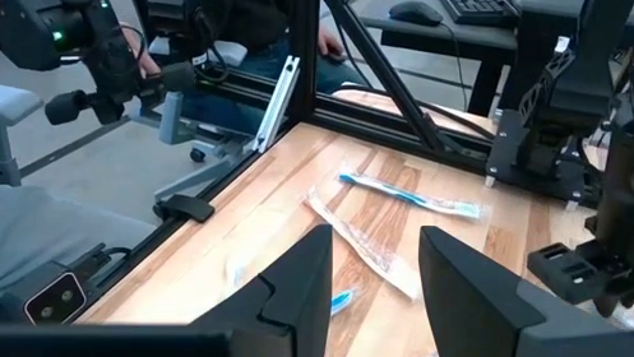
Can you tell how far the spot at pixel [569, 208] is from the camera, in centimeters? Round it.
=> 52 centimeters.
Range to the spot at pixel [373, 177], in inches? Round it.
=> 22 inches.
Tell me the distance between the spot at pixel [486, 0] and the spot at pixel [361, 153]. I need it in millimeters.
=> 632 millimeters.
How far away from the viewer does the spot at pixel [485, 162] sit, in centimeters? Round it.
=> 57 centimeters.
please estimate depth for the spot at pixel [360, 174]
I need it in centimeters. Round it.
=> 57 centimeters.
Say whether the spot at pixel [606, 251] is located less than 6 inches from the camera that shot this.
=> No.
